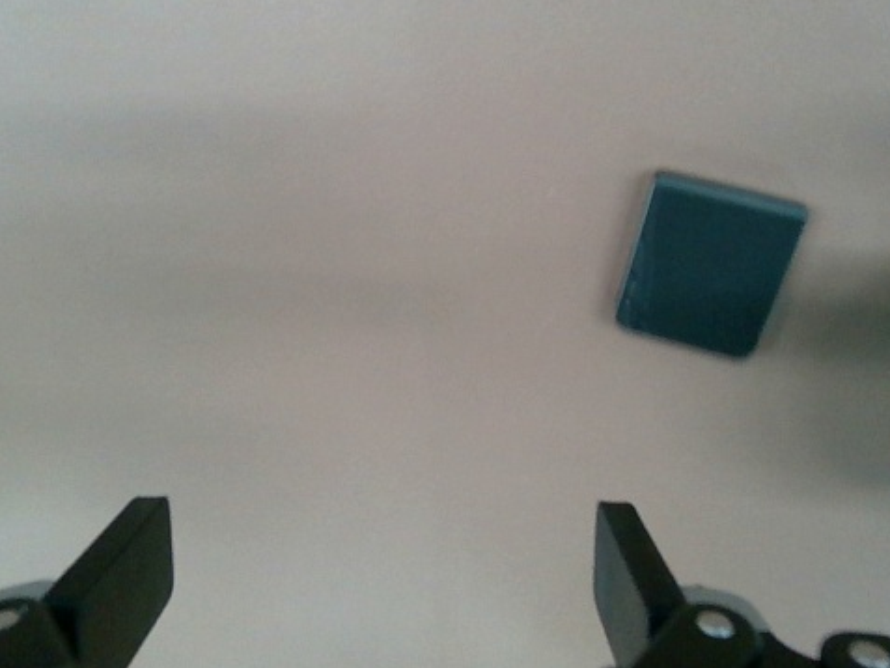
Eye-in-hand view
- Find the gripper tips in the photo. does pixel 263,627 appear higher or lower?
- Lower.
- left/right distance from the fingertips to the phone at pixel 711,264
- Right 0.150 m.
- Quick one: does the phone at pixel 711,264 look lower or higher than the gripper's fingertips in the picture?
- Higher.
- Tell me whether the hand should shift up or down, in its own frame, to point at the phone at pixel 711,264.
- Up.
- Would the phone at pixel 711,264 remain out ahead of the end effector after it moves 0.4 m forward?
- Nope.
